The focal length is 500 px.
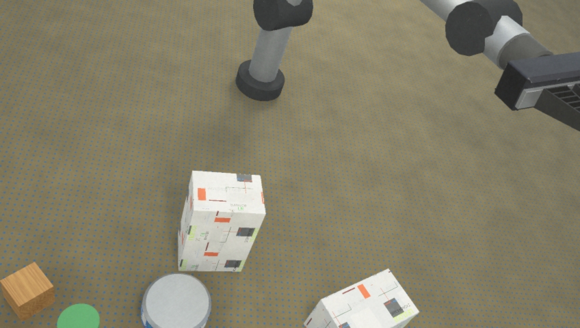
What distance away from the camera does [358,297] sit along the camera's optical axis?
25.76 inches

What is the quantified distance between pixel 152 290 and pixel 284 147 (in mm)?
381

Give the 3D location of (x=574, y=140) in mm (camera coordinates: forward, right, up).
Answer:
(1218, 697, 58)

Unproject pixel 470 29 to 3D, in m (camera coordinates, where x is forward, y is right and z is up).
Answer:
(0.668, 0.242, 0.180)

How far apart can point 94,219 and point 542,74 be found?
1.986 feet

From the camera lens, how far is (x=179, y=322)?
0.604 m

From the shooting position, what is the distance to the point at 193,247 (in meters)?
0.647

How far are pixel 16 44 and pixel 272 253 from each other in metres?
0.594

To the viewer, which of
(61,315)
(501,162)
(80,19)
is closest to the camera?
(61,315)

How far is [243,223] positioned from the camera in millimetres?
621

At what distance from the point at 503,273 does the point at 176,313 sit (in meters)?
0.564

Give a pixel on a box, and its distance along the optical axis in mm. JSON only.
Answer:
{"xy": [219, 221], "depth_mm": 610}

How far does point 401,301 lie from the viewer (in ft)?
2.196

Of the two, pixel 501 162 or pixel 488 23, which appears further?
pixel 501 162

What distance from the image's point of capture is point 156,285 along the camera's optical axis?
62.7 cm

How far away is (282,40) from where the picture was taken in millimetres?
897

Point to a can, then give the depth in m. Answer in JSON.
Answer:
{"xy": [176, 303], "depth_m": 0.619}

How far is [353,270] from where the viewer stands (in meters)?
0.773

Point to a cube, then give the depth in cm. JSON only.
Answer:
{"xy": [28, 291], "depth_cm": 57.2}

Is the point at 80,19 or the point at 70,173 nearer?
the point at 70,173
